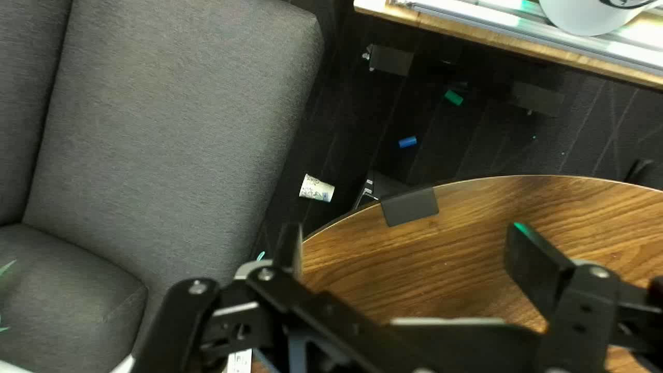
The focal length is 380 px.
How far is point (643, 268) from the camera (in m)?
0.348
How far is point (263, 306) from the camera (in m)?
0.108
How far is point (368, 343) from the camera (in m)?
0.081
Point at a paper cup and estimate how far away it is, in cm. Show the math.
Position in the image: (316, 189)
Opposite edges: (302, 184), (332, 194)
Size in the image = sqrt((332 - 302)^2 + (194 - 184)^2) = 32 px
Physical size ≈ 9.8 cm
Depth = focal length * physical size / size in the image = 380 * 9.8 / 32 = 116.4 cm
